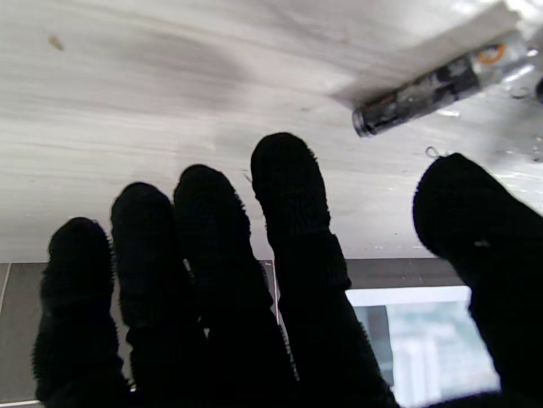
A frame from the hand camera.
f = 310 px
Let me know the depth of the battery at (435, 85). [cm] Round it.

Depth: 8 cm.

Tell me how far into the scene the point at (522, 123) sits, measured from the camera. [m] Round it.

The point at (522, 123) sits about 0.11 m away.

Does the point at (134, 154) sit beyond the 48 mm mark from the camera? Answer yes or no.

Yes.

